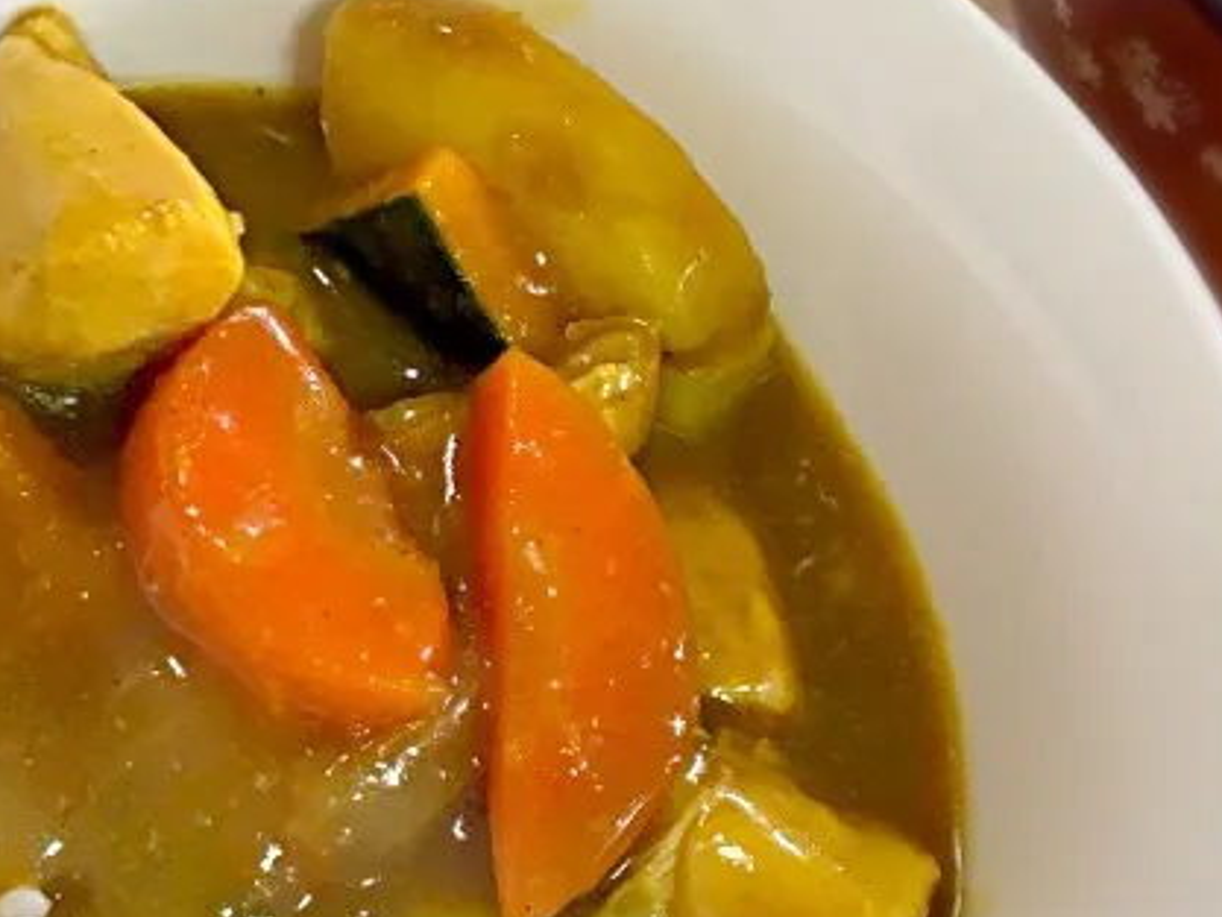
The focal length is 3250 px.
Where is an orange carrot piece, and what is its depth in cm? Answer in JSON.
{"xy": [572, 640], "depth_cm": 27.5}
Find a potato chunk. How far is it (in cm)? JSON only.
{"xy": [80, 221], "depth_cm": 28.5}
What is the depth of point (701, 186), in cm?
29.5
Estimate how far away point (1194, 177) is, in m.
0.311
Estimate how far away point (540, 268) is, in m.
0.297
